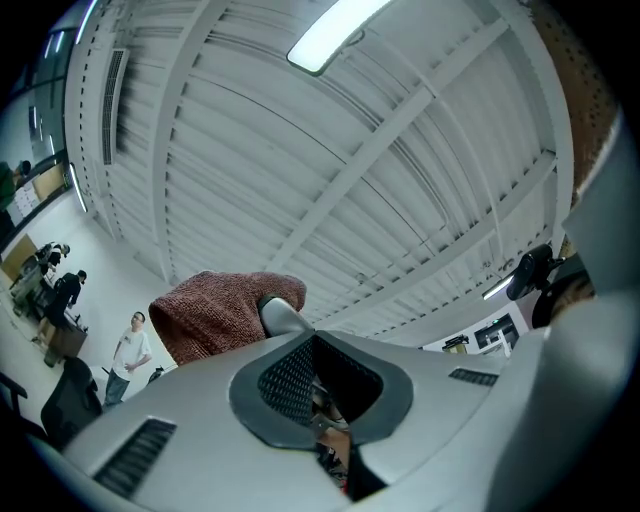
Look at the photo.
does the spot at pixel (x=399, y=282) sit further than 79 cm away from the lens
yep
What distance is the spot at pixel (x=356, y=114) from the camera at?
Its depth is about 79.8 cm.
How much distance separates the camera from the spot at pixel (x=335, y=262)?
About 175.5 cm.
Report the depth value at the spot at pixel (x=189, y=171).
The camera is 113.2 cm from the spot at pixel (x=189, y=171).
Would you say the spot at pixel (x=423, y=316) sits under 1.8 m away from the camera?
nope
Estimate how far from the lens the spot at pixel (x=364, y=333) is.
Around 328.6 cm.
